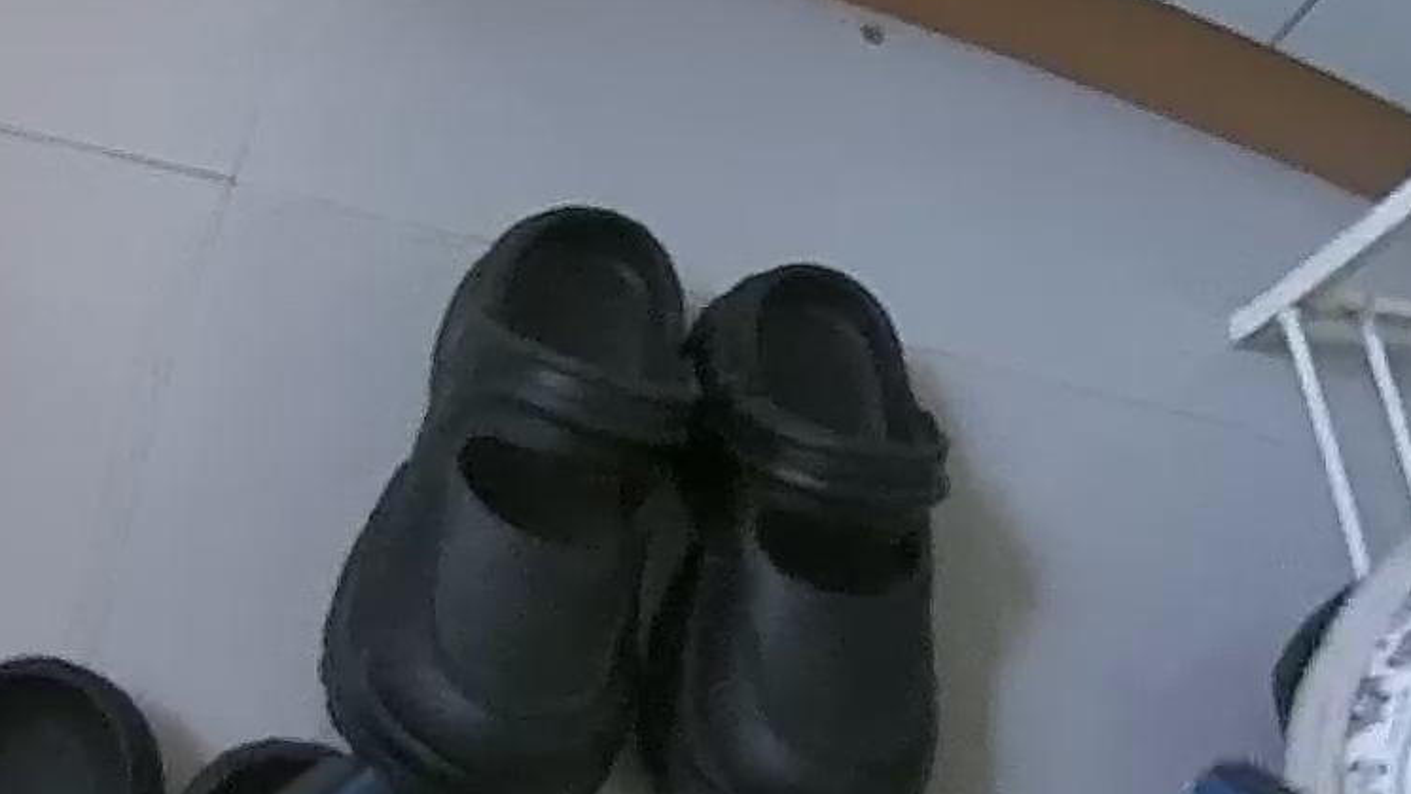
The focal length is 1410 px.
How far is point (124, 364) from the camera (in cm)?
52.7
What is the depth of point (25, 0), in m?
0.580
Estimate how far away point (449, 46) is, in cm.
65.2
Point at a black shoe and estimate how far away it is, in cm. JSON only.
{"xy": [489, 597], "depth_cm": 45.9}
